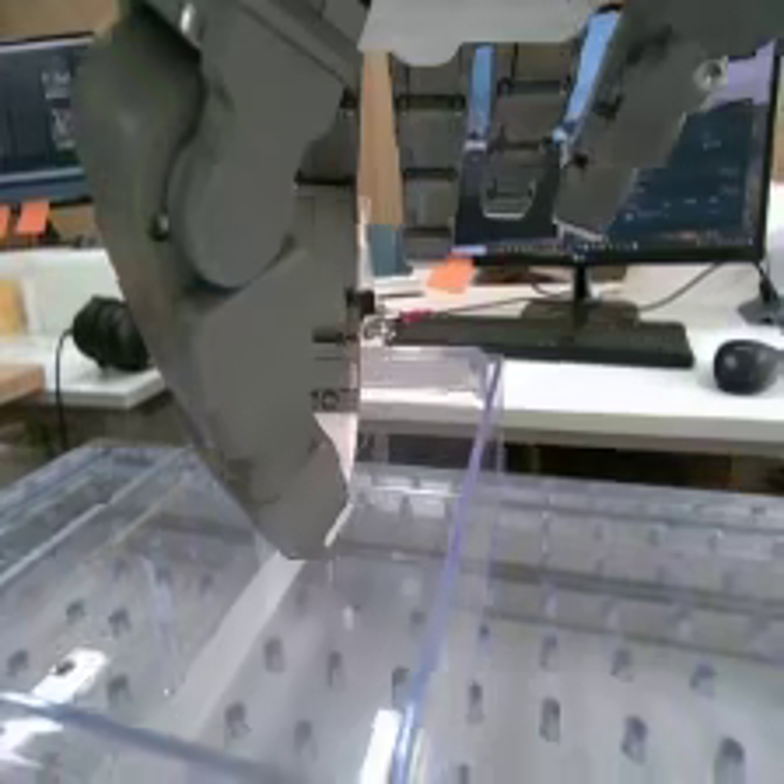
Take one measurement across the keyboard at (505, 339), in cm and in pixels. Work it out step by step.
True size ≈ 42.7 cm
Endpoints: (397, 335), (687, 346)
Size in pixels = sqrt((687 - 397)^2 + (346 - 335)^2) = 290 px
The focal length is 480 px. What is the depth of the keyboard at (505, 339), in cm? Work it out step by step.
Depth = focal length * true size / size in pixels = 480 * 42.7 / 290 = 70.7 cm
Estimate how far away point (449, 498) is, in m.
0.257
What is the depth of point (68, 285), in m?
1.002
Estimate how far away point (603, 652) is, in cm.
16.9
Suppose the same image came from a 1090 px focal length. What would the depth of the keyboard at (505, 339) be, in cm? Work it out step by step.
Depth = focal length * true size / size in pixels = 1090 * 42.7 / 290 = 160.5 cm
